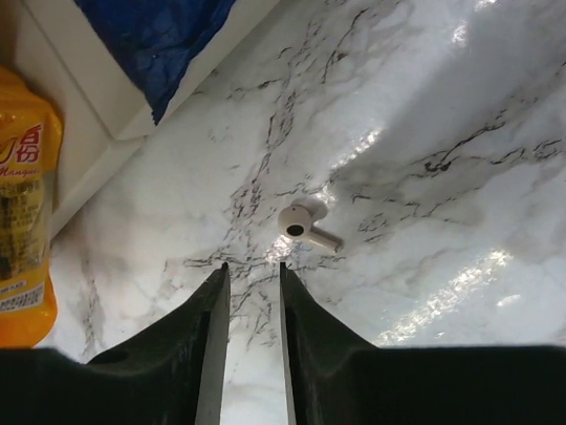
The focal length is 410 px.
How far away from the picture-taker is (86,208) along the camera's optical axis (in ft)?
0.855

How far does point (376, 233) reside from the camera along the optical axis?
0.181 metres

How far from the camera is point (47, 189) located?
0.208 meters

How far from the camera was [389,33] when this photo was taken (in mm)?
152

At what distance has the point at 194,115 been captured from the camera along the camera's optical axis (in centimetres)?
20.1

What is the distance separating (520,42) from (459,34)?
0.062 ft

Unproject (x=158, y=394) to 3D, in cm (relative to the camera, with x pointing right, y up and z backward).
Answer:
(-1.9, -2.7, -6.0)

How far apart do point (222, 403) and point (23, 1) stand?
0.254 meters

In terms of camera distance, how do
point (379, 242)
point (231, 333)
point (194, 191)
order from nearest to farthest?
1. point (379, 242)
2. point (194, 191)
3. point (231, 333)

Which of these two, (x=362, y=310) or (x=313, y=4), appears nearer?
(x=313, y=4)

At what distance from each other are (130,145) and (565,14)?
0.580ft

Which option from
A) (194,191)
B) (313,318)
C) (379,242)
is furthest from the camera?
(194,191)

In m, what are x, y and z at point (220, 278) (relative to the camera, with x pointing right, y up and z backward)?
(-0.021, -0.022, -0.134)

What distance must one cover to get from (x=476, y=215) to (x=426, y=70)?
58 millimetres

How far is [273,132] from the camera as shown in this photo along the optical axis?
0.612 feet

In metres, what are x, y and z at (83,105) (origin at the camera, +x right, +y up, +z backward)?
(-0.095, 0.051, -0.194)

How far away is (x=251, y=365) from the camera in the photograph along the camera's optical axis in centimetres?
24.6

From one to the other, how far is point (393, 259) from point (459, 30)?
0.092 meters

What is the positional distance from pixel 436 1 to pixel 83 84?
15.3 centimetres

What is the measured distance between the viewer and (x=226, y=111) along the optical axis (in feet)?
0.632

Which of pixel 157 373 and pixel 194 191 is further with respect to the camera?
pixel 194 191

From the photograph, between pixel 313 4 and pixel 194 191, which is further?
pixel 194 191

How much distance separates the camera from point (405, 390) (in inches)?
1.25
